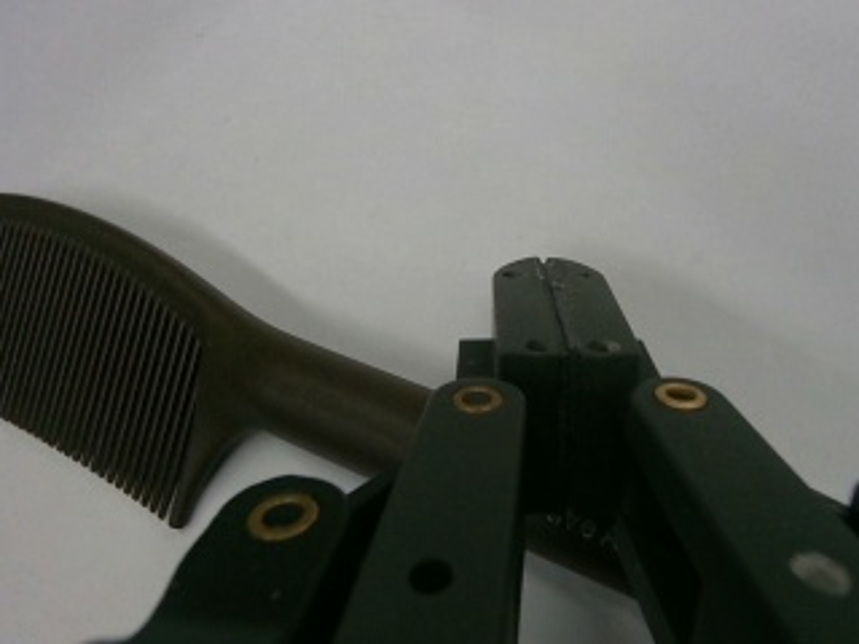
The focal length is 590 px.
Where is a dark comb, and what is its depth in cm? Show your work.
Location: (92, 342)
Edge pixels: (96, 472), (198, 280)
Size in pixels = √((198 − 96)² + (472 − 280)²) = 217 px
Physical size ≈ 4.5 cm
Depth = focal length × physical size ÷ size in pixels = 590 × 4.5 ÷ 217 = 12.2 cm
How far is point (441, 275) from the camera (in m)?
0.123
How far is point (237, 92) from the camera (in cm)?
15.2
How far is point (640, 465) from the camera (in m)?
0.070
